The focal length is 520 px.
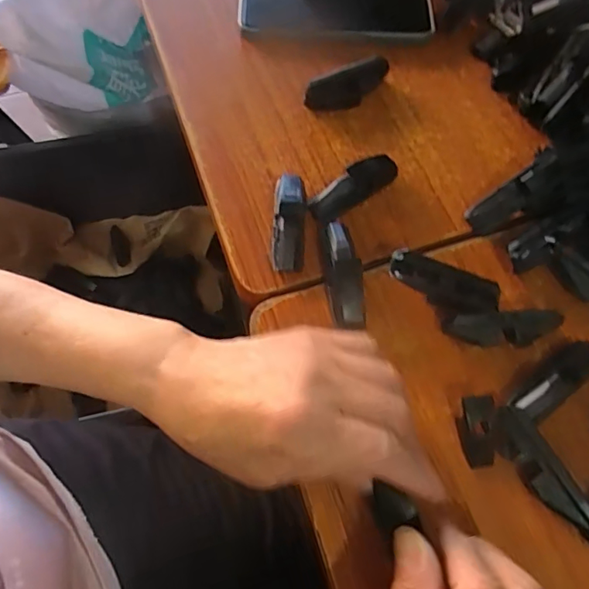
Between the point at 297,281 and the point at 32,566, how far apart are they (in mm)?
211

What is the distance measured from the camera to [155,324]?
0.306m

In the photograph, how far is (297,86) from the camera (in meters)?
0.419

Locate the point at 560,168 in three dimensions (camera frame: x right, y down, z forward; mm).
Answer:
(187, -89, 369)

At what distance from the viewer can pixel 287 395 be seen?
249mm

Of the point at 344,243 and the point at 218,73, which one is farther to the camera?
the point at 218,73

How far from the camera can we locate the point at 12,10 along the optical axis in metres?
0.539

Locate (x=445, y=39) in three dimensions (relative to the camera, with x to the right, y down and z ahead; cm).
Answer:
(13.1, -22.2, 44.7)

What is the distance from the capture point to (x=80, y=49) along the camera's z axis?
0.711 m

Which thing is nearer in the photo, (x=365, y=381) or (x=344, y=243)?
(x=365, y=381)

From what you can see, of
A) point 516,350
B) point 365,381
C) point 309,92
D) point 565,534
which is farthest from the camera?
point 309,92

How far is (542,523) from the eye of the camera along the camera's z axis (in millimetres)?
304

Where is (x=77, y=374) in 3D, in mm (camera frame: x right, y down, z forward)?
(-121, 45, 290)

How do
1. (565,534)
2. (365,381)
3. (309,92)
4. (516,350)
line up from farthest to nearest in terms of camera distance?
(309,92)
(516,350)
(565,534)
(365,381)

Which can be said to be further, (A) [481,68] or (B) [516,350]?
(A) [481,68]

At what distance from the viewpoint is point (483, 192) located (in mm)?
385

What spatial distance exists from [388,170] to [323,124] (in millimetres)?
67

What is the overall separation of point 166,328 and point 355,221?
15.3 centimetres

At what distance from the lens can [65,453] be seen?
0.404 m

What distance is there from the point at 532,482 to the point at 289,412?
0.510 feet

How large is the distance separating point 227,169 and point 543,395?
0.842 feet

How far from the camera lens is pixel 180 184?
3.108 feet

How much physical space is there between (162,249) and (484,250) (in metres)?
0.685
